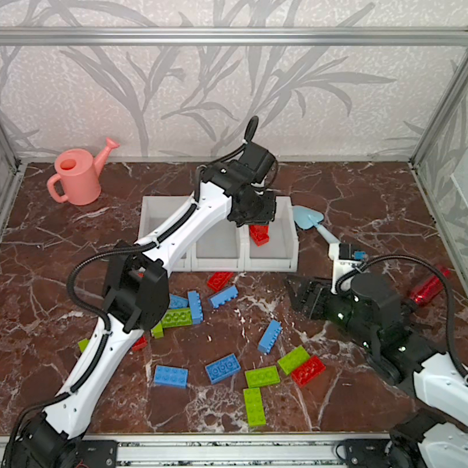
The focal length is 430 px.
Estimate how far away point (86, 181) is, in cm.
108.2
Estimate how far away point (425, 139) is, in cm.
119.6
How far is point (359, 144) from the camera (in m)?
1.248
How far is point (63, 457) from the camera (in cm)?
65.0
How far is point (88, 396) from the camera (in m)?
0.648
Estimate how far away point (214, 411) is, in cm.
80.7
